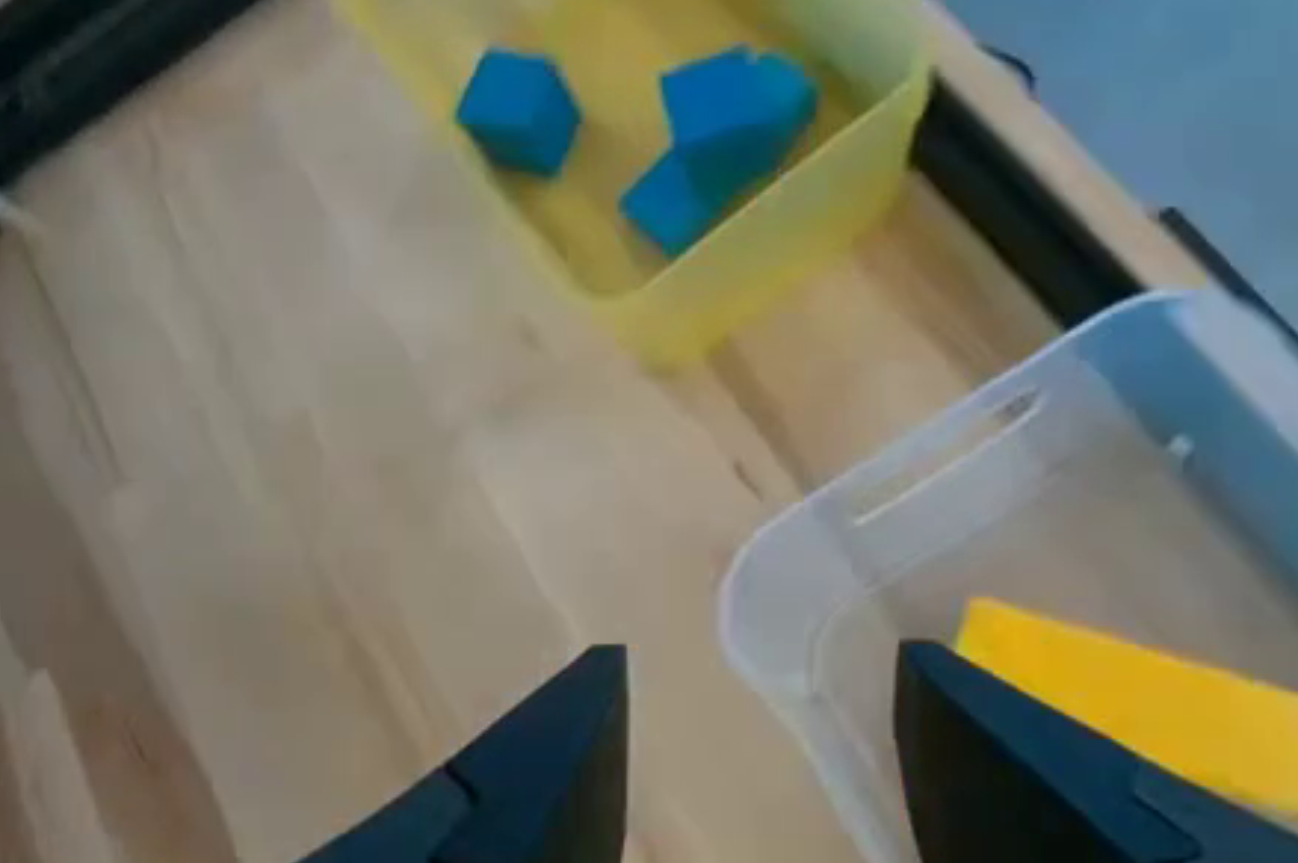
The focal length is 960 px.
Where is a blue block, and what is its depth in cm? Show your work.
Pixel: (521, 116)
Opposite edges: (468, 84), (571, 135)
Apparent size = √((571 - 468)² + (135 - 84)²) = 115 px
True size ≈ 4.0 cm
Depth = focal length · true size / apparent size = 960 · 4.0 / 115 = 33.4 cm
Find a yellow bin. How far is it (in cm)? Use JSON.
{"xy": [619, 28], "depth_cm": 37.9}
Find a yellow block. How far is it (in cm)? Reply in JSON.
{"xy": [1210, 722], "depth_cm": 24.3}
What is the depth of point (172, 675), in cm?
34.5
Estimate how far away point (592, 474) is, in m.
0.328
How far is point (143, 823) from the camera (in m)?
0.332
